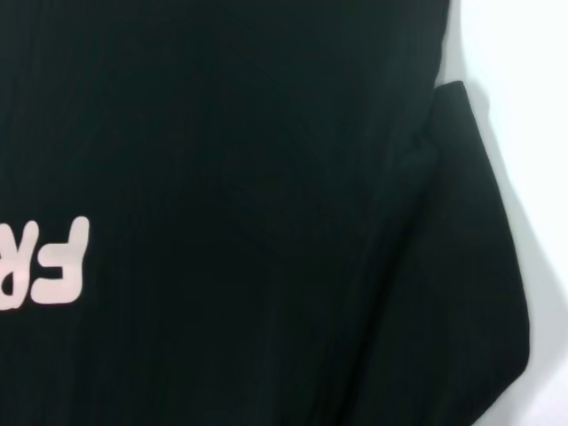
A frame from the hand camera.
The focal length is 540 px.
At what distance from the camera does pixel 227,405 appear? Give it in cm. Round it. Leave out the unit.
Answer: 23
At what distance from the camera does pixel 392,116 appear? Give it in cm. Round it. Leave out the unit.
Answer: 24
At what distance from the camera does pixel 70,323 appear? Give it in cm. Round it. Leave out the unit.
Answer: 28
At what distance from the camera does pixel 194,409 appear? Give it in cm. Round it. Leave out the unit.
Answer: 24
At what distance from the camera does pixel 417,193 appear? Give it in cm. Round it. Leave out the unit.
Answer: 22
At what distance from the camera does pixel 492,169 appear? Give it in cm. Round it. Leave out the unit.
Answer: 22
